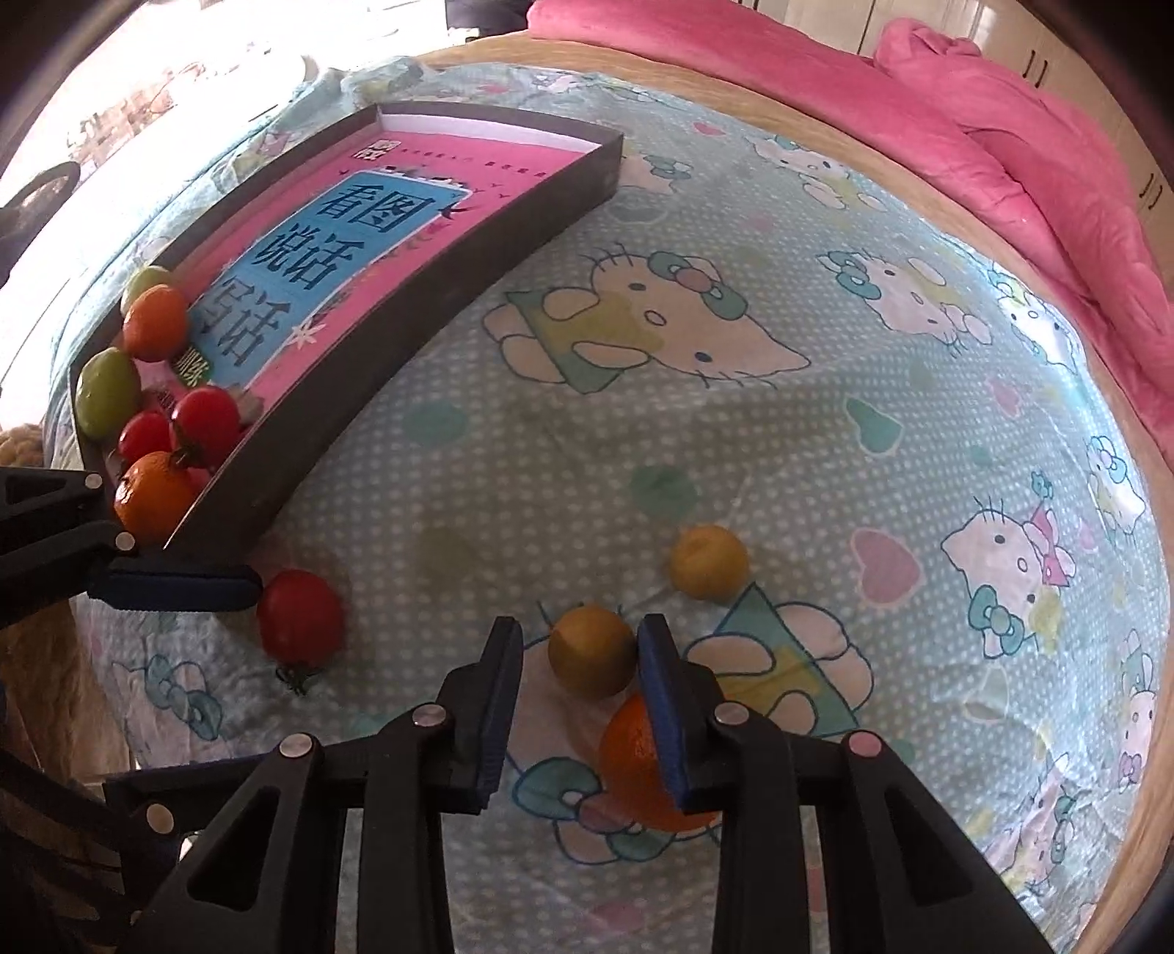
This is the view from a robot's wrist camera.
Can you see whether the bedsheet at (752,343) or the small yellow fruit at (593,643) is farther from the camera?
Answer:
bedsheet
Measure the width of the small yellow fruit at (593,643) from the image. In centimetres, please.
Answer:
2.3
